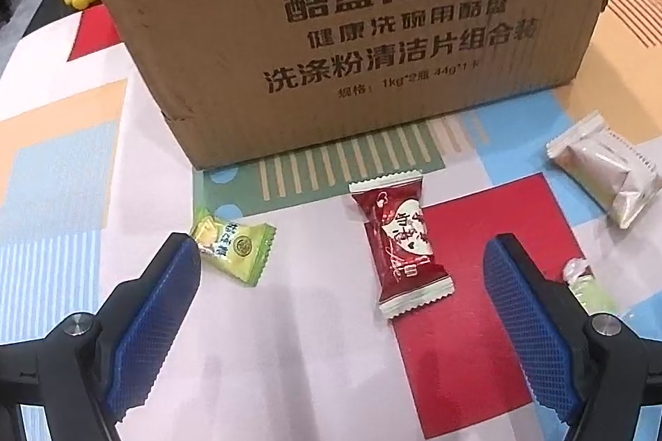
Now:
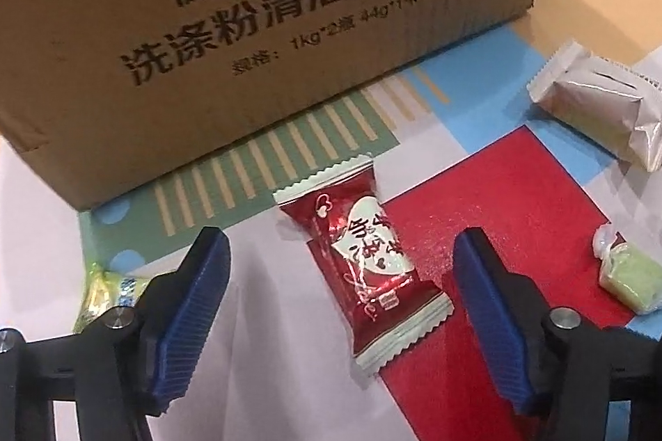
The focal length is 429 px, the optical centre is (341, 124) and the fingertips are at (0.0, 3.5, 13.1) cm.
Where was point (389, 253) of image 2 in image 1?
[418, 240]
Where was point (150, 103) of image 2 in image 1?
[275, 106]
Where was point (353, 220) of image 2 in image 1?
[400, 213]
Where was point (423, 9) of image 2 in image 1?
[482, 72]
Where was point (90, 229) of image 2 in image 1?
[202, 184]
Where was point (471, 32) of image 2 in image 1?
[519, 92]
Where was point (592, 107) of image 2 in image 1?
[591, 170]
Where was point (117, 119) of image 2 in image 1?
[249, 112]
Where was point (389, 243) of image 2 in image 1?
[420, 233]
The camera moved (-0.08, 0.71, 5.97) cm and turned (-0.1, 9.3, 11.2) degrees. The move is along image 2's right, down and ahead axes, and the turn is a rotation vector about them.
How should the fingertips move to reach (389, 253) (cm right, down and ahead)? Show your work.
Match in image 1: (418, 240)
Lens distortion: small
Without the rotation = (418, 240) rotated by (0.1, -9.3, -11.2) degrees = (368, 227)
Parallax in y = 227 − 253 = -26 px
Pixels from centre = 227 − 124 = 103 px
Depth = (focal length × move down − pixels from centre × move ahead) / parallax = (429 × 0.71 − 103 × 5.97) / (-26) = (304.59 − 614.91) / (-26) = -310.32 / (-26) = 11.9 cm
Right of the camera = (x − centre x) × depth / focal length = (389 − 341) × 11.9 / 429 = 1.3 cm
Down from the camera = (y − centre y) × depth / focal length = (253 − 124) × 11.9 / 429 = 3.6 cm
Offset = (right, down, depth) − fingertips = (1.3, 3.6, 11.9) − (0.0, 3.5, 13.1) = (1.3, 0.1, -1.2) cm
Between the fingers? yes
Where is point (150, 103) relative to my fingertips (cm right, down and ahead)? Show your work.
Match in image 1: (275, 106)
Lens distortion: too large to triangulate
Depth ≈ 12.9 cm
Right of the camera ≈ -6.2 cm
Down from the camera ≈ -0.7 cm
Offset = (right, down, depth) − fingertips = (-6.2, -0.7, 12.9) − (0.0, 3.5, 13.1) = (-6.2, -4.2, -0.2) cm
Between the fingers? no
